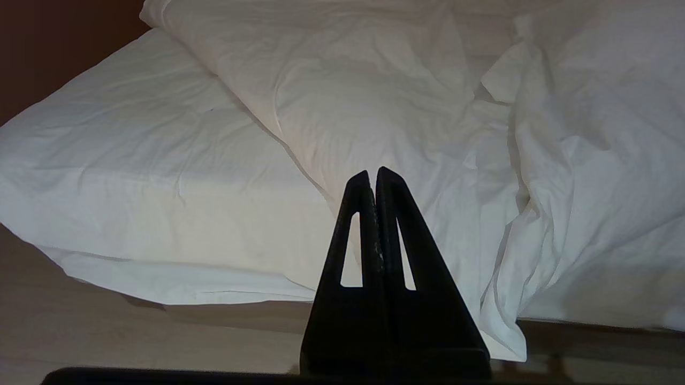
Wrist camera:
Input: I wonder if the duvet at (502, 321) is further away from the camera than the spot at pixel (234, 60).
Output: no
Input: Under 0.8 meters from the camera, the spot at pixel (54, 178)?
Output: yes
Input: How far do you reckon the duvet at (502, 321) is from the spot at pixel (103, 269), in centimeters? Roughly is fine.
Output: 68 centimeters or so.
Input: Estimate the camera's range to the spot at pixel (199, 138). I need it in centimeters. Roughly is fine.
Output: Somewhere near 54 centimeters.
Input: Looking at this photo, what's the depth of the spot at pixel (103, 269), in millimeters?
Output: 650 millimeters.
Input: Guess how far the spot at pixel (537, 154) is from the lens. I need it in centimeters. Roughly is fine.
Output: Roughly 41 centimeters.
